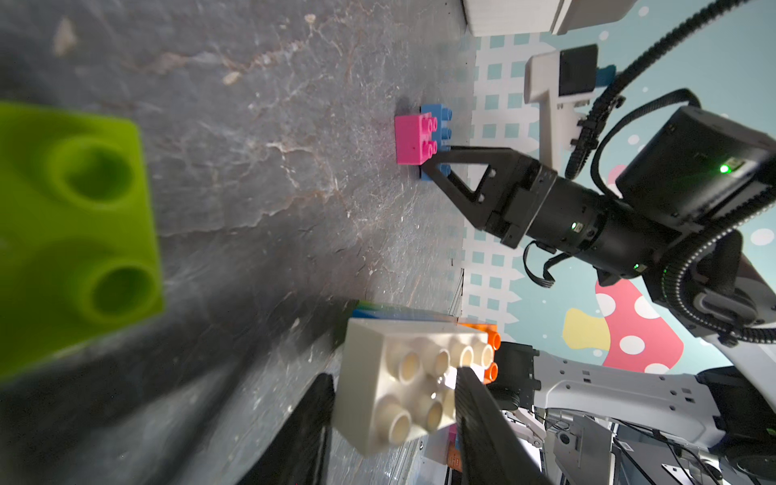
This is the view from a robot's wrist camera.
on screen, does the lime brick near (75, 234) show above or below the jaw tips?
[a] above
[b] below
a

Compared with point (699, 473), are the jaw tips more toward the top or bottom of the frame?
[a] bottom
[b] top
b

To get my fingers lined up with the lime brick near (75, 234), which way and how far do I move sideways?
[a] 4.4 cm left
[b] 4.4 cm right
a

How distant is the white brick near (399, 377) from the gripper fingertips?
1.1 cm

